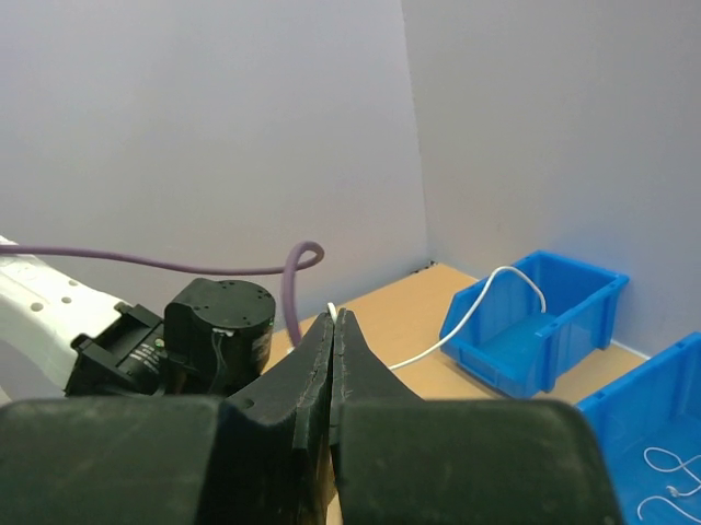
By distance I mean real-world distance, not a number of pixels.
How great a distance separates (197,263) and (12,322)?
46.9 centimetres

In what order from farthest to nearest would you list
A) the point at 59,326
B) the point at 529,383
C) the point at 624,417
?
1. the point at 529,383
2. the point at 624,417
3. the point at 59,326

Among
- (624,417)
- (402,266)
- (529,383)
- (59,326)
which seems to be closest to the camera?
(59,326)

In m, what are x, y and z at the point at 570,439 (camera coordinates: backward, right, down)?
(-0.032, 0.016, 0.013)

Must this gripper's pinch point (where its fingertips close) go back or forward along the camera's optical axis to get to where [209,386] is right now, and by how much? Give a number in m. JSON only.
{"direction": "forward", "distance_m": 0.142}

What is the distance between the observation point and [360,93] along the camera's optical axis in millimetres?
826

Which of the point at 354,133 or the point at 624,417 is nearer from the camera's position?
the point at 624,417

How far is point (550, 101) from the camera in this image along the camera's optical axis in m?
0.626

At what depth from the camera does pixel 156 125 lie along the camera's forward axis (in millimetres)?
675

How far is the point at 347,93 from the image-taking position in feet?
2.670

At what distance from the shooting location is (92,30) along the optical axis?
59.8 cm

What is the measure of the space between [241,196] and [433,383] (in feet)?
1.501

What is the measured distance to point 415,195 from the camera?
0.965m

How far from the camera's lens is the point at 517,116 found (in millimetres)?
685

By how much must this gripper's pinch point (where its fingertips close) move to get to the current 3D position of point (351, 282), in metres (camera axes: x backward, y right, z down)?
(-0.802, 0.002, 0.019)

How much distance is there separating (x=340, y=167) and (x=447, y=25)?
31.2 cm

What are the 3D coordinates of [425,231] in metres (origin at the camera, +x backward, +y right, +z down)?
(-1.012, 0.170, -0.080)

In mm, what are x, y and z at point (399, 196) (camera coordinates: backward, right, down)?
(-944, 101, -151)

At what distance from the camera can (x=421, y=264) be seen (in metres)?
1.037

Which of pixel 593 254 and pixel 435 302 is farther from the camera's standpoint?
pixel 435 302

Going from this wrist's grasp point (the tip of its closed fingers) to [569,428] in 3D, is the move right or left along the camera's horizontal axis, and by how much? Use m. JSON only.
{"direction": "right", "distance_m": 0.022}

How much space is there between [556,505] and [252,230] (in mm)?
806

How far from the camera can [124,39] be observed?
619mm

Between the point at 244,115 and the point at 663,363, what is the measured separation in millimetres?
690

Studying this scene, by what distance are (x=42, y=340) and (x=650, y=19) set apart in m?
0.674

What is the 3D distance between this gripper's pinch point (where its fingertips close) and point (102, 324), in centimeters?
24.6

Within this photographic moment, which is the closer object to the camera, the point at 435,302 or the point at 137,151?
the point at 137,151
